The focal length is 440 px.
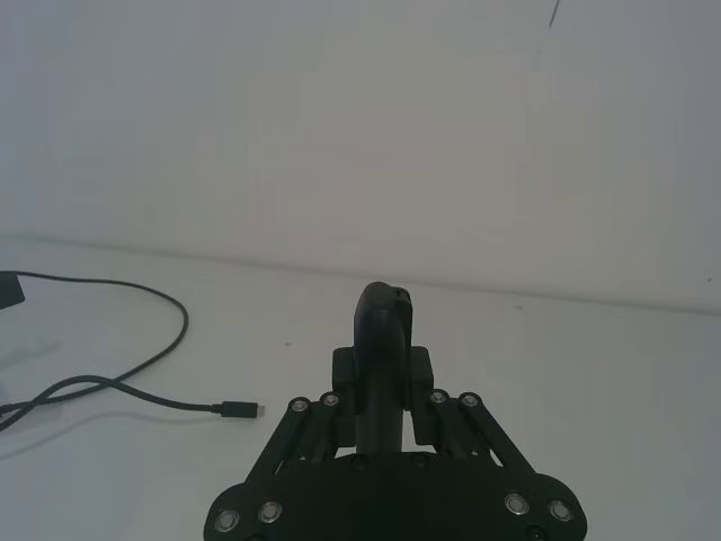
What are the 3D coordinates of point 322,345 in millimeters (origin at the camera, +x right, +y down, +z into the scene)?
(-39, 74, 436)

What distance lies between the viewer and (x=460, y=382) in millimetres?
406

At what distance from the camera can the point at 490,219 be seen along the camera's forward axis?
1.781 ft

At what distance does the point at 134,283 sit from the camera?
52.9cm

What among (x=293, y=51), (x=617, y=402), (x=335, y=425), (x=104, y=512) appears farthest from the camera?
(x=293, y=51)

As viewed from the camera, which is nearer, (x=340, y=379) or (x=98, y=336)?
(x=340, y=379)

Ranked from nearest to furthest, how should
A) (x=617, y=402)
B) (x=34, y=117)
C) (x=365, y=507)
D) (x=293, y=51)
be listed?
(x=365, y=507), (x=617, y=402), (x=293, y=51), (x=34, y=117)

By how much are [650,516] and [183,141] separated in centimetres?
59.8

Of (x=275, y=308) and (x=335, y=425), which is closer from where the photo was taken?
(x=335, y=425)

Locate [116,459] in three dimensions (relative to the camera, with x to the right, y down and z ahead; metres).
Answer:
(-0.181, 0.139, 0.323)

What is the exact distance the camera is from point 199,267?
0.558m

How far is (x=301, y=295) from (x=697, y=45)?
473 millimetres

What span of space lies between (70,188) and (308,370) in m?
0.457

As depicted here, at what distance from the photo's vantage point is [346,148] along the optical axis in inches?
20.82

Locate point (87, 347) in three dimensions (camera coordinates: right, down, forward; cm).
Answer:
(-26.7, 7.5, 42.5)

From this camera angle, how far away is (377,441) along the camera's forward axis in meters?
0.157

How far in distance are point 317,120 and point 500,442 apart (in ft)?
1.510

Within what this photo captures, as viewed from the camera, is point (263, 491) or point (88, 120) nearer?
point (263, 491)

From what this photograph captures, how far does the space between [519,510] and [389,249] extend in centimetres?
48.9

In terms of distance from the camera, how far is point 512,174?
0.513 metres

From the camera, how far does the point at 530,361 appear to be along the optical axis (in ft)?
1.428

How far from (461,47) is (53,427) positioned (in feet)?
1.661

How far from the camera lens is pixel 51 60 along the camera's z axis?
0.525 meters
